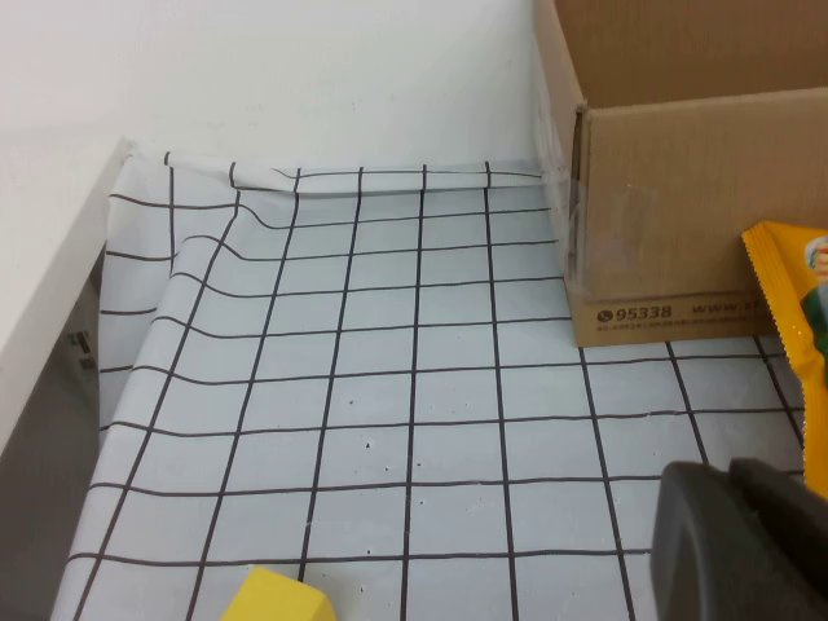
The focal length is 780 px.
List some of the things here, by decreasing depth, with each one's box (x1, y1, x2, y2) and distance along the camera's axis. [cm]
white checkered cloth: [53, 154, 801, 621]; 44.5 cm
yellow snack bag: [743, 221, 828, 498]; 35.7 cm
brown cardboard box: [536, 0, 828, 345]; 34.8 cm

